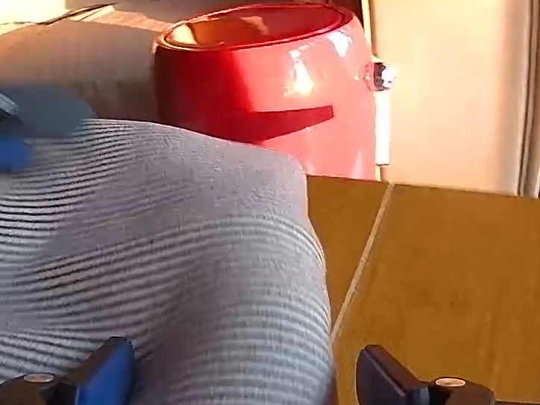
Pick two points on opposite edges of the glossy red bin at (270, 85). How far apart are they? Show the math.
Actual span ≈ 26.1 cm
Opposite edges: (152, 76), (388, 96)
Apparent span = √((388 − 152)² + (96 − 76)²) = 237 px
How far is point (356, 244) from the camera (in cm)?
27.2
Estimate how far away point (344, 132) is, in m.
0.56
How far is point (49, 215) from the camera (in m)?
0.20
